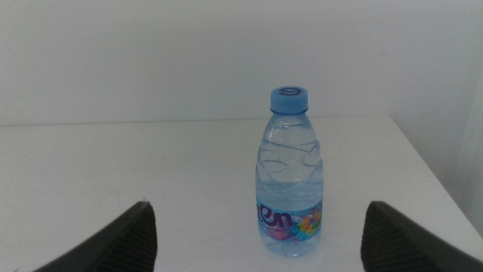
In 3D, how far are the fingertips from the bottle? No need to be exact.

183 millimeters

